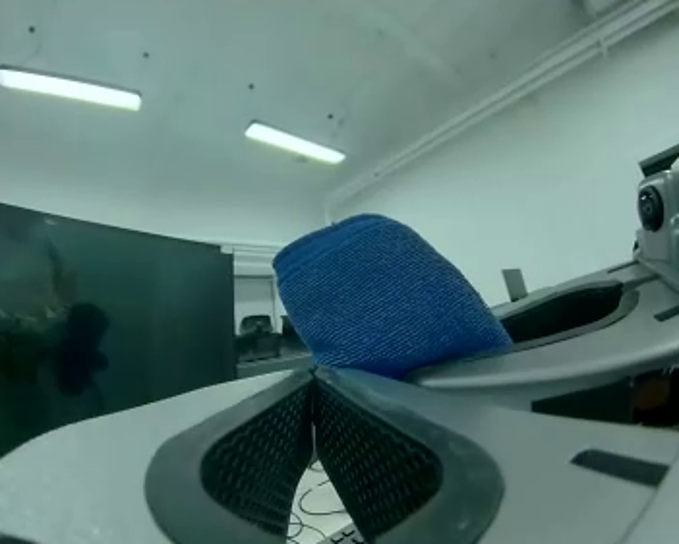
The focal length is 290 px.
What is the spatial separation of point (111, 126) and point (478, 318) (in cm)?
378.3

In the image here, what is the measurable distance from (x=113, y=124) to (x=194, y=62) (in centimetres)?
126.1

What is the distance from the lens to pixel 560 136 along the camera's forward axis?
2.353 m

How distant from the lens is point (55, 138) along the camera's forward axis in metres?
2.135

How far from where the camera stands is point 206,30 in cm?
177.3

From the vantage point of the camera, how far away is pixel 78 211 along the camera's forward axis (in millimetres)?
2308

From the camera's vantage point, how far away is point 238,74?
2330 millimetres

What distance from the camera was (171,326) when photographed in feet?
1.168

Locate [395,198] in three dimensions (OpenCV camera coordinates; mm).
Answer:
(724, -918, 3619)

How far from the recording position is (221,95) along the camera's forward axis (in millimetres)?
2518

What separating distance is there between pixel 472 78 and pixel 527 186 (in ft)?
4.611

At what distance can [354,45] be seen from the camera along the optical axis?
225.0 centimetres

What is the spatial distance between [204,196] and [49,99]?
2066 millimetres

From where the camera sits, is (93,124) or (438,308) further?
(93,124)

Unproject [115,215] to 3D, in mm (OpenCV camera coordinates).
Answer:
(-2399, -537, 2558)

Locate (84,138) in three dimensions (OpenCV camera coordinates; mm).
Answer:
(-2913, -1447, 2371)

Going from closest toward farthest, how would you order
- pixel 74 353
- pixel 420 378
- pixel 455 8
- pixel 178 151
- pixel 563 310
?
pixel 420 378 < pixel 563 310 < pixel 74 353 < pixel 455 8 < pixel 178 151

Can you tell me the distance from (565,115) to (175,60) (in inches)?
149.67

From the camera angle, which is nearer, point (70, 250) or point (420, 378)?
point (420, 378)

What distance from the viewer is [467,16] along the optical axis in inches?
79.84

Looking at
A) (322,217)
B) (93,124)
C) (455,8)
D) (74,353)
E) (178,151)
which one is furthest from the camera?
(322,217)

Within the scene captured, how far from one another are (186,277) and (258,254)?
134.71 inches
